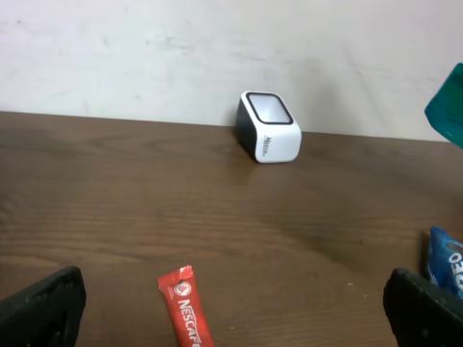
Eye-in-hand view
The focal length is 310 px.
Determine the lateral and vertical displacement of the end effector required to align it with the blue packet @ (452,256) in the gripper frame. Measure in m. To line the gripper up with the blue packet @ (452,256) in its own frame, it should move 0.235 m to the right and 0.153 m down.
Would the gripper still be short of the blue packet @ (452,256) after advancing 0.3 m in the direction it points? no
